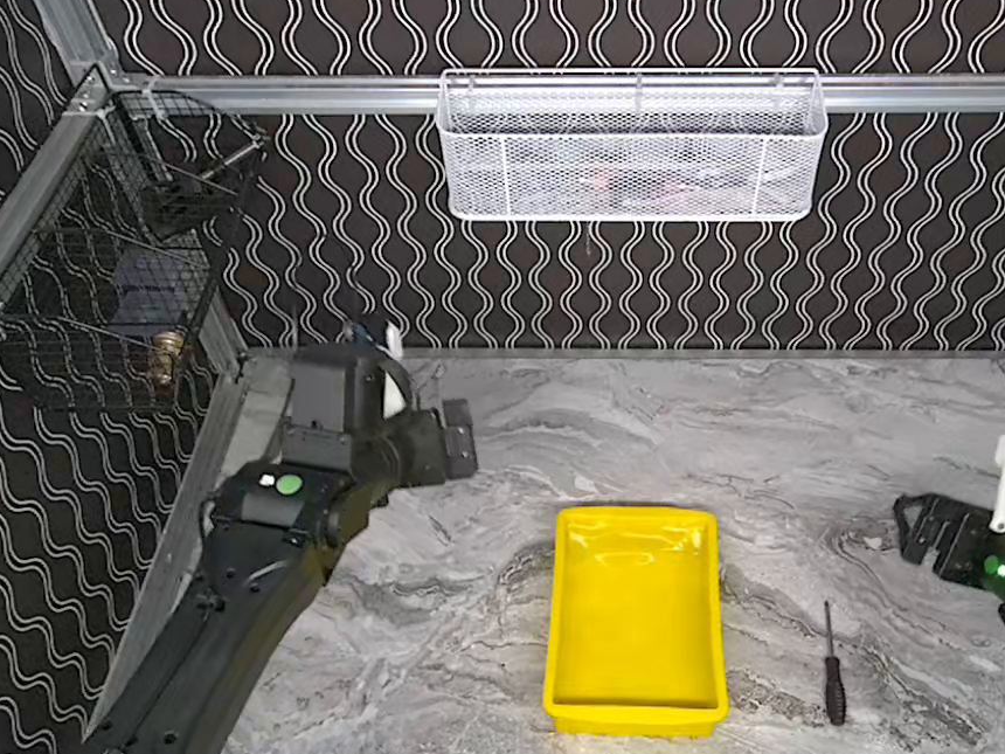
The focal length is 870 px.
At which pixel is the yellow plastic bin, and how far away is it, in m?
(632, 647), 0.945 m
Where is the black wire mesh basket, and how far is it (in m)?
(101, 265), 0.961 m
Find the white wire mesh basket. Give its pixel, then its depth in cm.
(640, 158), 131.5 cm
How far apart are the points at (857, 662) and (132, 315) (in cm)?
82.9
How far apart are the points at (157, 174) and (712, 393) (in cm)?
73.1
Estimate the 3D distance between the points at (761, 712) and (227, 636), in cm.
59.5
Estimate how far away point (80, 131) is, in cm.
87.8
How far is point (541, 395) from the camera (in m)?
1.188
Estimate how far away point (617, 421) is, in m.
1.156
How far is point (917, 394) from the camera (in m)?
1.191
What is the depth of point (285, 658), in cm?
94.0
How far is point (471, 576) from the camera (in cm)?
100.8
